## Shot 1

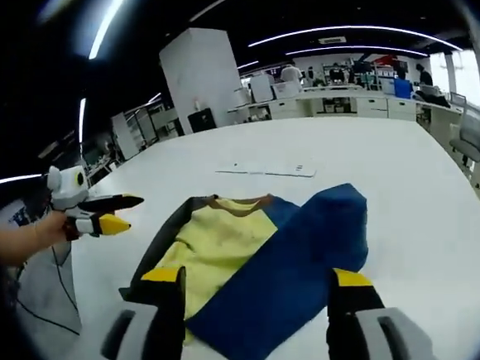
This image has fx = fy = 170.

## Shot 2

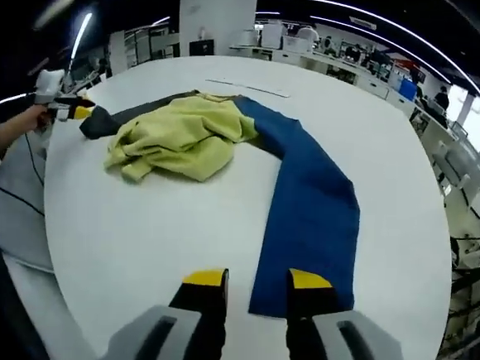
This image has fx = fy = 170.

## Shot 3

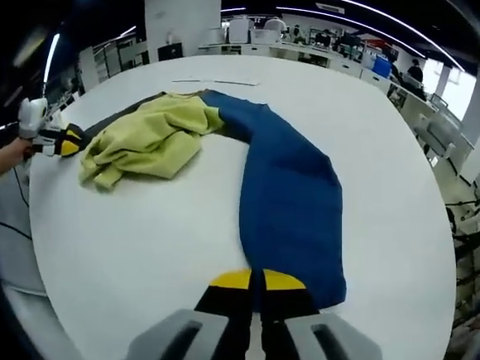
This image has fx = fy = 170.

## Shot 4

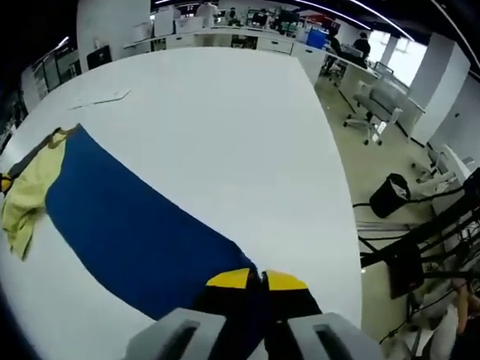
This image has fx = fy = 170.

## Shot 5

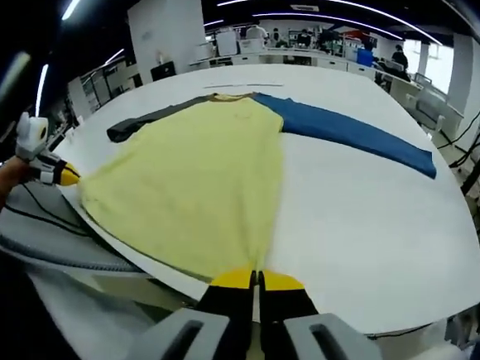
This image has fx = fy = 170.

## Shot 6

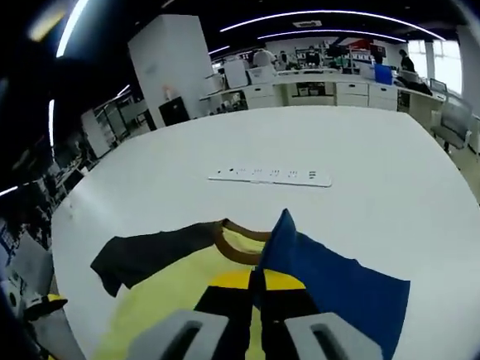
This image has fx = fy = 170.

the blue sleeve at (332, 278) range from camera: 18 centimetres.
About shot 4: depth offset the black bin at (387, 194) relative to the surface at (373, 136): -82 centimetres.
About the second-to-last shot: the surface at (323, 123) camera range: 28 centimetres.
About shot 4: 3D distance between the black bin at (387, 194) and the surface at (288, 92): 113 centimetres.
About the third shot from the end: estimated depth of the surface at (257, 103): 30 centimetres.
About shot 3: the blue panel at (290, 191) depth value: 15 centimetres.
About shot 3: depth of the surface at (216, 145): 22 centimetres.
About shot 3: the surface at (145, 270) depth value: 12 centimetres.
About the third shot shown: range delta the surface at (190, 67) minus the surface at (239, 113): 41 centimetres.
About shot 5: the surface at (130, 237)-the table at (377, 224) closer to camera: The table at (377, 224).
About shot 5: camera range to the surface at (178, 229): 16 centimetres.
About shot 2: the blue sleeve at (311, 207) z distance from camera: 17 centimetres.
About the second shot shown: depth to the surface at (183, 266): 13 centimetres.
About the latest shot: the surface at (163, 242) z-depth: 31 centimetres.
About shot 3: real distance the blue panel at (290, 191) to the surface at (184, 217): 10 centimetres.
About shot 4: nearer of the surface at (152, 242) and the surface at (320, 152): The surface at (152, 242).
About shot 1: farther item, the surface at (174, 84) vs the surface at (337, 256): The surface at (174, 84).
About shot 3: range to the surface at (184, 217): 15 centimetres.
